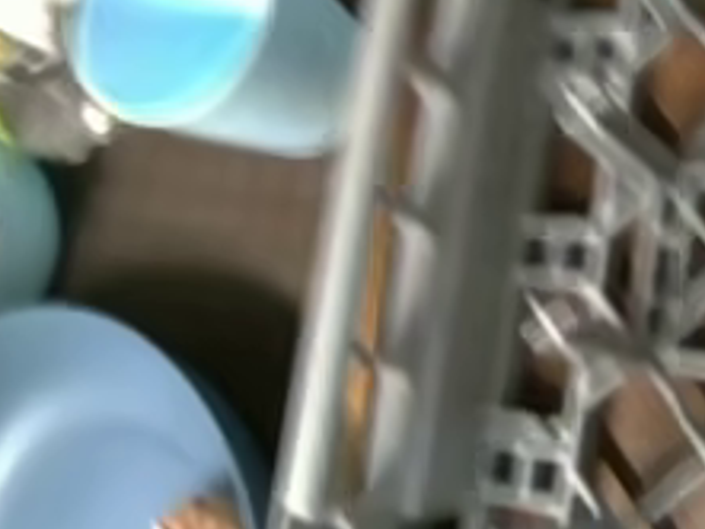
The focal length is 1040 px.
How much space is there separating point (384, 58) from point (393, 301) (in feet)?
0.212

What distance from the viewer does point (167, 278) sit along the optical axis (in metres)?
0.412

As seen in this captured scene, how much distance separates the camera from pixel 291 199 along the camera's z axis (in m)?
0.386

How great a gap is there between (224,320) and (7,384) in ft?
0.276

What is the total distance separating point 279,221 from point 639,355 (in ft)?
0.485

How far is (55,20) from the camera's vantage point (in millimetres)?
432

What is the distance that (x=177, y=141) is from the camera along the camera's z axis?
42.0 cm

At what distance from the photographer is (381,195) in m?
0.264

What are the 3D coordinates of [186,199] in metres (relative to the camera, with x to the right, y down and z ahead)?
(-0.063, -0.026, 0.413)

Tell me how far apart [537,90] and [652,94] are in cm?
3.6

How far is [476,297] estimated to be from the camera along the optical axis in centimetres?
30.6

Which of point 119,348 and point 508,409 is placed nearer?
point 508,409

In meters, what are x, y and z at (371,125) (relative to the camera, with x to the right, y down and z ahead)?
(0.006, -0.035, 0.262)

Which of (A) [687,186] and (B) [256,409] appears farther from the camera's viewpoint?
(B) [256,409]

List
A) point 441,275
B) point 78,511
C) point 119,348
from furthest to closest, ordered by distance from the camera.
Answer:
point 78,511 > point 119,348 > point 441,275

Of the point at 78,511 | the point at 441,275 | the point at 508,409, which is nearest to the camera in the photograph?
the point at 441,275

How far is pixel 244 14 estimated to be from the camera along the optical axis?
0.349 meters

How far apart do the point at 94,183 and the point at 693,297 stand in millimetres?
256

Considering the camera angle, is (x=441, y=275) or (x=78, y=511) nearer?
(x=441, y=275)

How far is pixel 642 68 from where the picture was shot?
314mm

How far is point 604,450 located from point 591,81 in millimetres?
115

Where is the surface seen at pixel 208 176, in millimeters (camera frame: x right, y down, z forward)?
(-54, -35, 409)

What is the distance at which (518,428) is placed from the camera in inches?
12.46
